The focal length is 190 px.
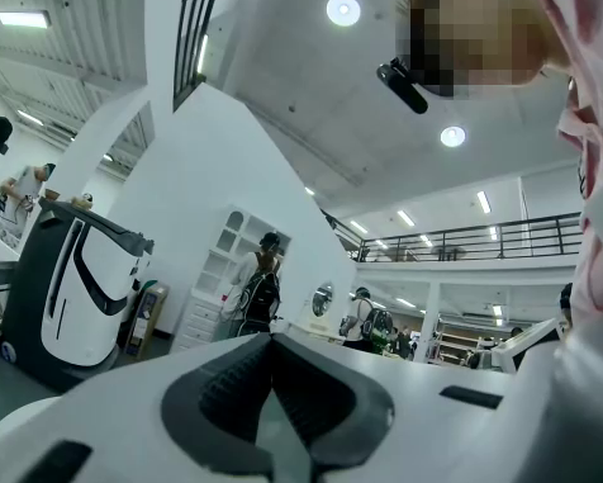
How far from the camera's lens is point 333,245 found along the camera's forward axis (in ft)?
11.043

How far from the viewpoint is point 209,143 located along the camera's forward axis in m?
2.263

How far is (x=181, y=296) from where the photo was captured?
1.910 meters

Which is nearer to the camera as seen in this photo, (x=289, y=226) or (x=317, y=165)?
(x=289, y=226)

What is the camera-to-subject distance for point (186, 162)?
2073 millimetres

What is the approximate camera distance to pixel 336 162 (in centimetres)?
659.5

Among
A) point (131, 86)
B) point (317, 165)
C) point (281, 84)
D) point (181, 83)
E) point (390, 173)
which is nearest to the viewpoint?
point (131, 86)

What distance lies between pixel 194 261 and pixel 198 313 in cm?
72.1

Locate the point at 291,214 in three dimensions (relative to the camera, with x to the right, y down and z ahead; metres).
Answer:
(-0.140, -0.408, 2.900)

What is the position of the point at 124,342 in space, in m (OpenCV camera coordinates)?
(-1.487, 0.908, 1.106)

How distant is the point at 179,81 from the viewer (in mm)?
1856

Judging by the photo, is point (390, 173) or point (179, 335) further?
point (390, 173)

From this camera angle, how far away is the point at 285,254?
2.634 metres

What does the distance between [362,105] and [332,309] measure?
5.001m

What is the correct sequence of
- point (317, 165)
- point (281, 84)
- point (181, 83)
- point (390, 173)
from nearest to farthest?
point (181, 83)
point (281, 84)
point (390, 173)
point (317, 165)

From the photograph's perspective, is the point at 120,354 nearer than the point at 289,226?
Yes

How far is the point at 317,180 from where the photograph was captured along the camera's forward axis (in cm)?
745.2

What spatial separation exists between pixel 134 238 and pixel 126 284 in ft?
0.939

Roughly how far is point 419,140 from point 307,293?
5156mm

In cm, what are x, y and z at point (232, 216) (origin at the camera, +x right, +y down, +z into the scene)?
(-83.4, -31.2, 220.2)

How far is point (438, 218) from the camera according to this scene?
6.390 metres

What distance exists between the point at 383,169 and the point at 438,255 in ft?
10.671

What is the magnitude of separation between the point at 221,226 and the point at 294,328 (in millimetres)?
1786
